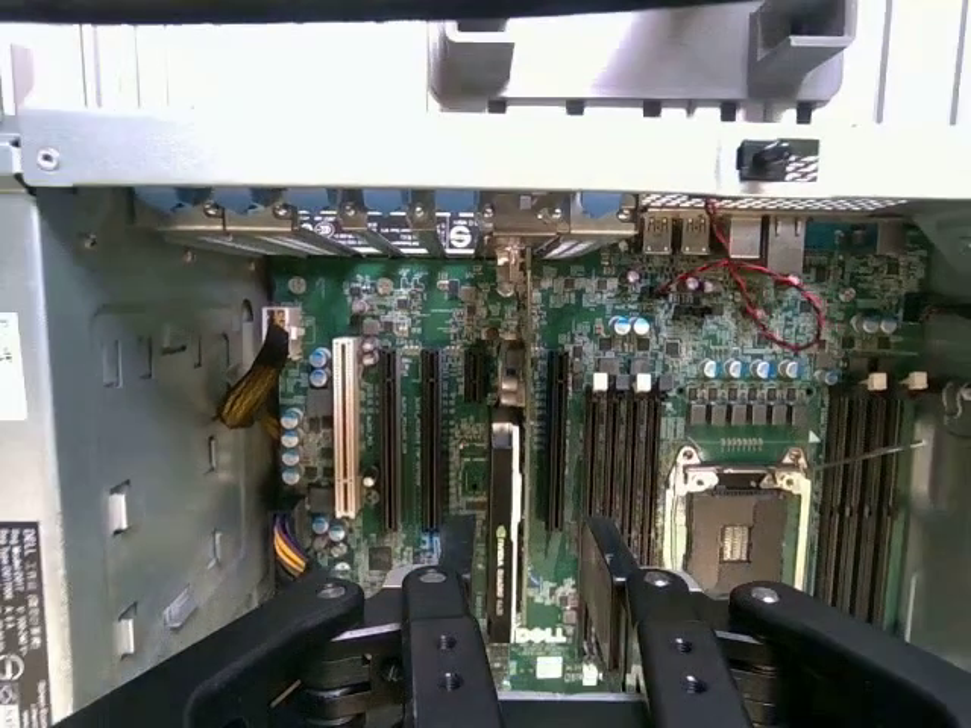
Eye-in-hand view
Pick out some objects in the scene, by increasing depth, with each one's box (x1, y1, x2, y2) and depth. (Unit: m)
metal expansion slot cover: [332, 337, 361, 517]; 0.278 m
blue capacitor: [308, 347, 331, 369]; 0.283 m
black expansion slot: [378, 349, 402, 531]; 0.285 m
blue capacitor: [281, 406, 303, 429]; 0.286 m
black expansion slot: [463, 343, 492, 403]; 0.286 m
blue capacitor: [281, 447, 300, 467]; 0.286 m
black expansion slot: [540, 350, 570, 531]; 0.287 m
red wire: [658, 200, 825, 352]; 0.287 m
black expansion slot: [420, 349, 448, 529]; 0.294 m
black expansion slot: [630, 393, 663, 564]; 0.296 m
green motherboard: [272, 223, 927, 693]; 0.297 m

